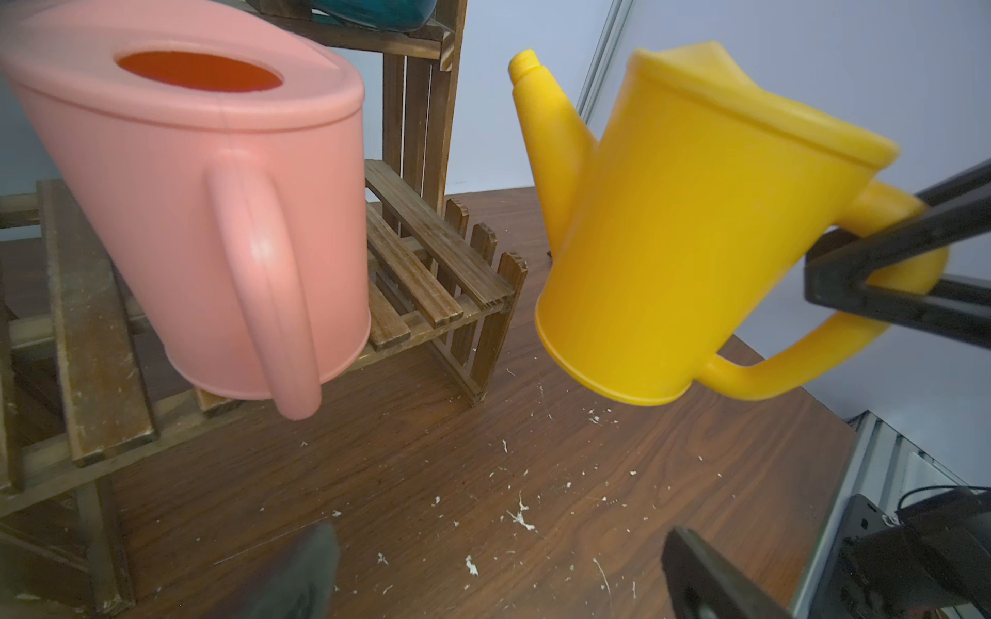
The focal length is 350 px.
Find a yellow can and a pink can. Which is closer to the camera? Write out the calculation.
Yellow can: pixel (669, 241), depth: about 12.6 cm
Pink can: pixel (203, 187), depth: about 9.7 cm
Comparison: 9.7 < 12.6
Answer: pink can
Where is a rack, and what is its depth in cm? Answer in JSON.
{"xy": [428, 241], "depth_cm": 27.9}
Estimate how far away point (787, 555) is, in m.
0.361
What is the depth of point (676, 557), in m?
0.084
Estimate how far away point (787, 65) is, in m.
0.526
